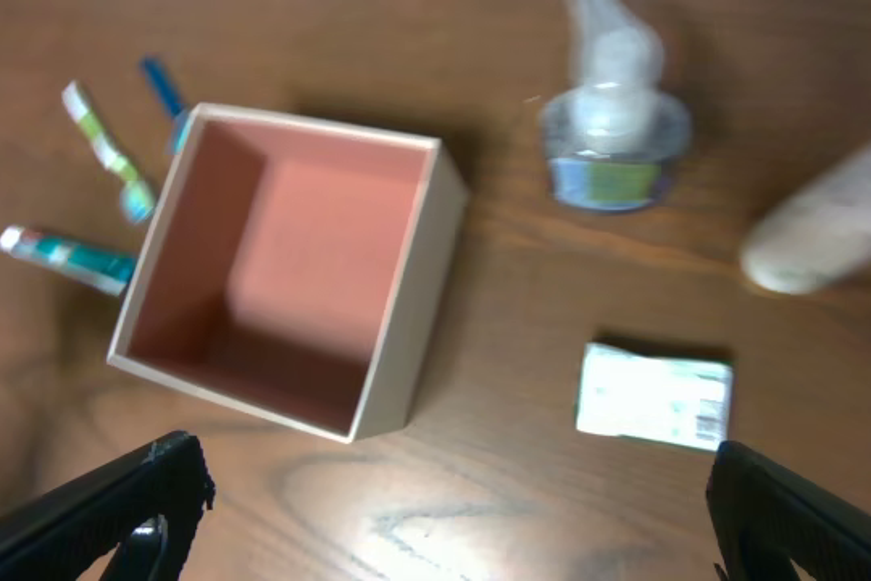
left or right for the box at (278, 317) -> left
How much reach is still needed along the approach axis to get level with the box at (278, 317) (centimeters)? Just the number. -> 31.1
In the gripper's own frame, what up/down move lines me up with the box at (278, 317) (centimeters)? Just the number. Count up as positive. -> -13.0
